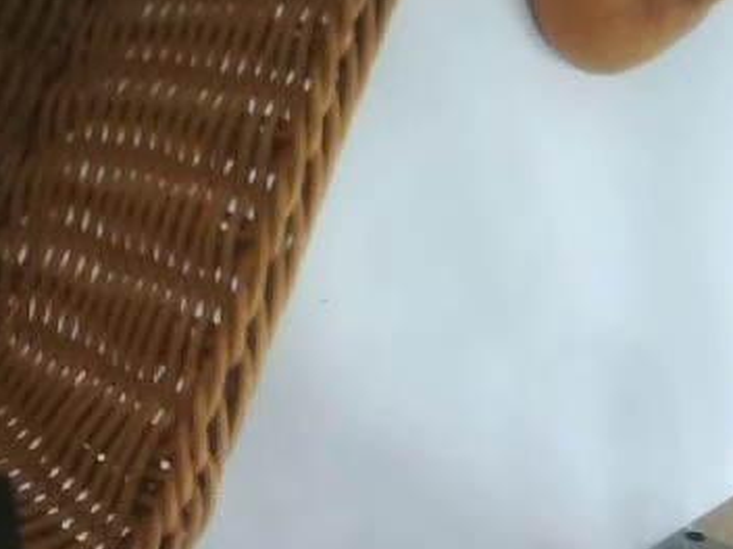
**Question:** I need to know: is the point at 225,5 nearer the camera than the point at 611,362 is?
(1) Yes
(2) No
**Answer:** 1

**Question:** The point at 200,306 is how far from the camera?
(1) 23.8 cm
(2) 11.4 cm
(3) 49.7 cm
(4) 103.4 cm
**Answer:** 1

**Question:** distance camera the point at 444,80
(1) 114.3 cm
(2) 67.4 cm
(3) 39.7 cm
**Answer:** 3

